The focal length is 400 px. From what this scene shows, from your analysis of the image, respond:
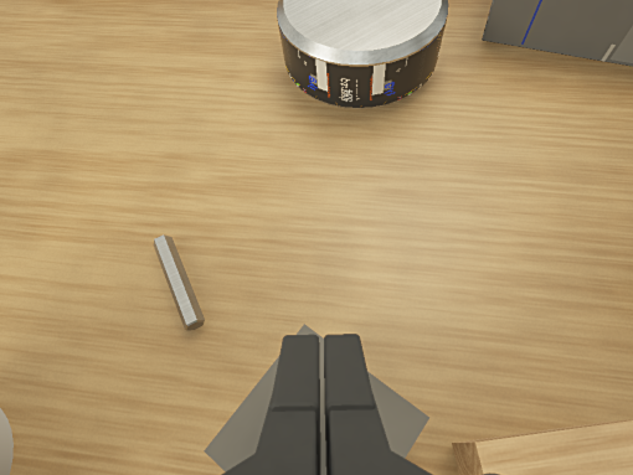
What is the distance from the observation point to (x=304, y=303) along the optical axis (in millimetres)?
169

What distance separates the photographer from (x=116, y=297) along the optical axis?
6.95 inches

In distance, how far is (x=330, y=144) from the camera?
0.678 feet

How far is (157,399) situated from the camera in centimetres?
15.5

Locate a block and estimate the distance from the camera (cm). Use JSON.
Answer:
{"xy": [586, 470], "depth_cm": 10.8}

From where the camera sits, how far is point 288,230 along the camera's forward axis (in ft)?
0.61

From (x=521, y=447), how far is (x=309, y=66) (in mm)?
177

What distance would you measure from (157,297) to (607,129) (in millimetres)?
227

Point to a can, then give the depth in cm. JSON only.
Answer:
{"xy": [361, 27], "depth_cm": 19.2}

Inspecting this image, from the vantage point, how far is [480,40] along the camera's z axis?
23.3 cm

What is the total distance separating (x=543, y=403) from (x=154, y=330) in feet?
0.50

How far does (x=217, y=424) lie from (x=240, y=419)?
0.05m

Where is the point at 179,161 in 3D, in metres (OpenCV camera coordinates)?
(-0.070, -0.038, 0.209)

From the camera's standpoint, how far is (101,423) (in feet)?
0.50

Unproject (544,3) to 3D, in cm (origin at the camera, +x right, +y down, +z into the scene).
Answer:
(11.4, -11.7, 20.5)

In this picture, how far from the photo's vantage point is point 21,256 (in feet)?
0.62
